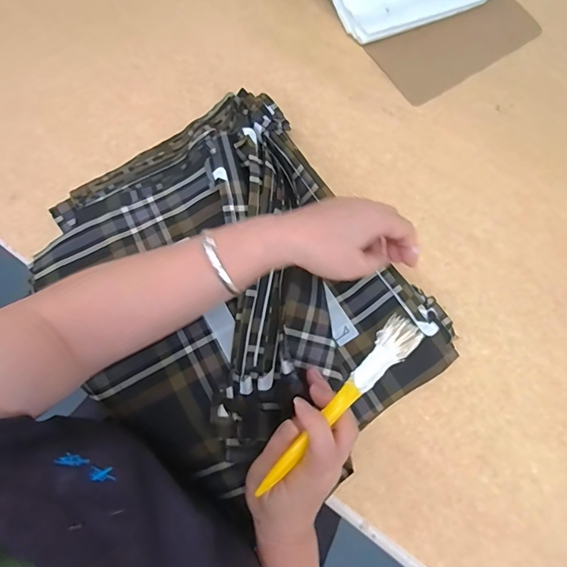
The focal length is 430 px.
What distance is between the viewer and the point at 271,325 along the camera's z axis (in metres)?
0.413

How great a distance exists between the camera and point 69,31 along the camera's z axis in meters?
0.545

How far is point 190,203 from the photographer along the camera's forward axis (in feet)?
1.489

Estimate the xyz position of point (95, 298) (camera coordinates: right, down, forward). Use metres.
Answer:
(-0.137, 0.011, 0.315)

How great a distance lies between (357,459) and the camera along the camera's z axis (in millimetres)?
432

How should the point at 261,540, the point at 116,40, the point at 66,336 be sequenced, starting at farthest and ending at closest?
the point at 116,40, the point at 261,540, the point at 66,336

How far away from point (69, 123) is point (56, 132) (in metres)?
0.018

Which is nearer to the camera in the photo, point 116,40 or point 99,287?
point 99,287

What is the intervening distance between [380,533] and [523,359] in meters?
0.236

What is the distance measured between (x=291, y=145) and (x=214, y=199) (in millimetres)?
113

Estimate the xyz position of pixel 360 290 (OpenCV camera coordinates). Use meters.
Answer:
(0.081, 0.007, 0.457)

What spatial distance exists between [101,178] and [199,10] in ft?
0.900

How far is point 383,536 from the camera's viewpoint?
0.416 meters

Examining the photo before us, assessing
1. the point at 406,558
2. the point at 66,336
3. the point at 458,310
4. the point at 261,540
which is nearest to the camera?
the point at 66,336

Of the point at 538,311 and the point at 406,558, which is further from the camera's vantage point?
the point at 538,311

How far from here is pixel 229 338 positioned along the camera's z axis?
421 millimetres

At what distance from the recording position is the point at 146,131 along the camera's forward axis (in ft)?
1.650

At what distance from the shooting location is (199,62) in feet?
1.755

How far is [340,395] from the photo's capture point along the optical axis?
1.101 ft

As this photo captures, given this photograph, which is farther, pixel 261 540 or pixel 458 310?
pixel 458 310

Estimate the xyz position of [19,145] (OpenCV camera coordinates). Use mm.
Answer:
(-308, -161, 491)

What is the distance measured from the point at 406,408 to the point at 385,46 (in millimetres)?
460

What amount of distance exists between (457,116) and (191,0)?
386 millimetres
